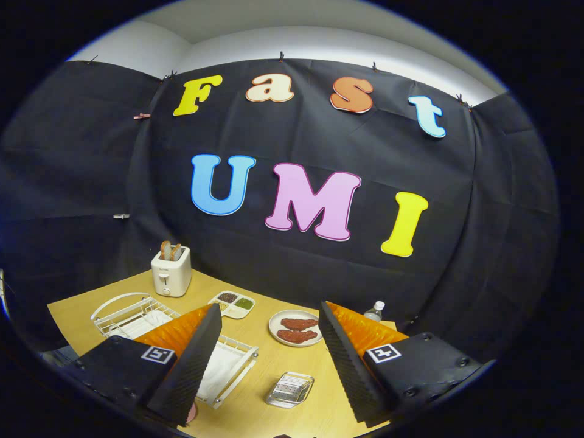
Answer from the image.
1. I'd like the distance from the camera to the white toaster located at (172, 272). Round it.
Approximately 0.57 m.
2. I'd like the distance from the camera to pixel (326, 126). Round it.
Approximately 0.69 m.
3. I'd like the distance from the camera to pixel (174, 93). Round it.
Approximately 0.77 m.
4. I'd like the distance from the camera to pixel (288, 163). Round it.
Approximately 0.73 m.
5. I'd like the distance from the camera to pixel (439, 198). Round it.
Approximately 0.66 m.
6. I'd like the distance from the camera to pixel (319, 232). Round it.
Approximately 0.75 m.
